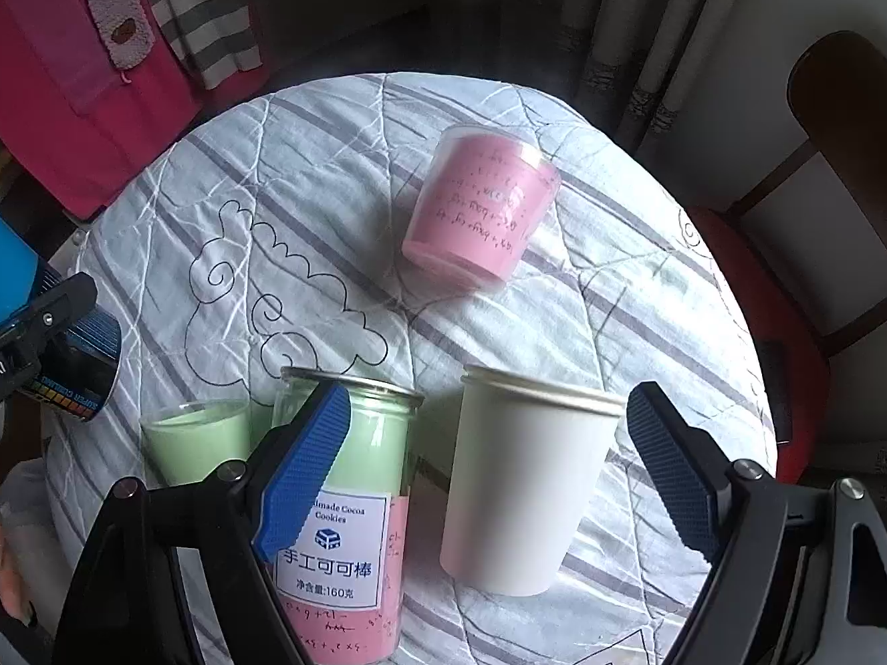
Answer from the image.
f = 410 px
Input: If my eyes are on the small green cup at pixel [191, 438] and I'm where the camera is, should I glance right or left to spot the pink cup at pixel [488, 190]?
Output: right
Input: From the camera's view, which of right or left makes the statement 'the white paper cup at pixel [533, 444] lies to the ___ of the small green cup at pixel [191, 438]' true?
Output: right
